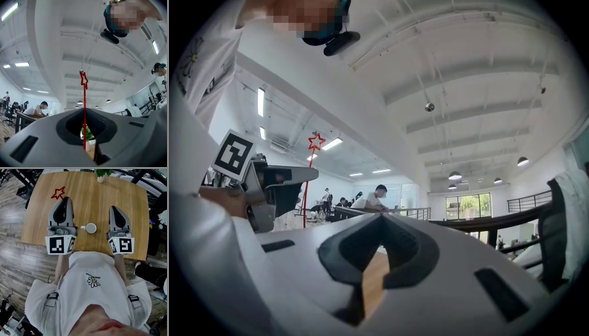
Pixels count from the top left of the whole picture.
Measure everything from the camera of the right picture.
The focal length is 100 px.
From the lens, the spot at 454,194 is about 5.24 metres away.
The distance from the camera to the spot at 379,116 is 2.20 metres.
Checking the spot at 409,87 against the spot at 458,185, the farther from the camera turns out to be the spot at 458,185.
